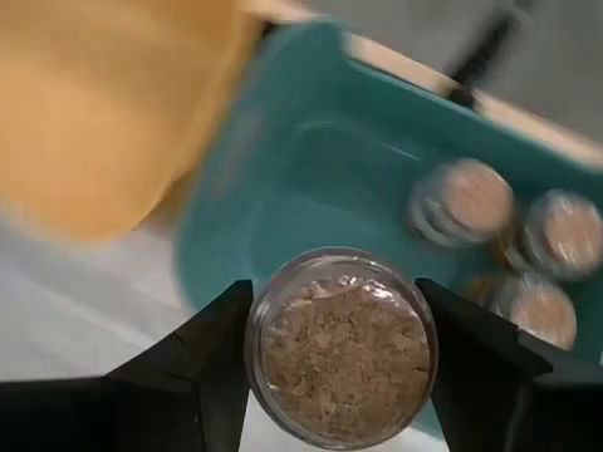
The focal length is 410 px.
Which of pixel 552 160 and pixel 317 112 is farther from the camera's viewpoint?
pixel 317 112

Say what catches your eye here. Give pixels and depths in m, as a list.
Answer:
- teal plastic bin (317, 165): 0.255 m

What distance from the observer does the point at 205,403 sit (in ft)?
0.204

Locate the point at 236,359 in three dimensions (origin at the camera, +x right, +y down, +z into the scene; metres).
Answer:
(-0.013, 0.026, 0.079)

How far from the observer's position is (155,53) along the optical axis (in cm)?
25.5

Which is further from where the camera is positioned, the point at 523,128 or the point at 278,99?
the point at 523,128

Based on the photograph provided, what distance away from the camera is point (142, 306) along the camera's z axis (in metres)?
0.246

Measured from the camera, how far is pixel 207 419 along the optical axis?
0.064m

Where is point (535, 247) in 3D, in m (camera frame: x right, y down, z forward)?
(0.112, 0.011, 0.195)

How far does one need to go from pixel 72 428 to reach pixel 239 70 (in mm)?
163

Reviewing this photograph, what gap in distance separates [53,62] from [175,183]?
0.521ft

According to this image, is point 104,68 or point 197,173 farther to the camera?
point 104,68

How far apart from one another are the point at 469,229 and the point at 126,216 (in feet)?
0.514

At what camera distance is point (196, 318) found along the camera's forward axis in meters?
0.080

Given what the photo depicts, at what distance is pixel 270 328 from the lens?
79mm

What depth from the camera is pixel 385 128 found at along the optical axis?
0.818 feet

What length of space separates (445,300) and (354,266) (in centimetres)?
2.5

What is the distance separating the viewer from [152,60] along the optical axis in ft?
0.836
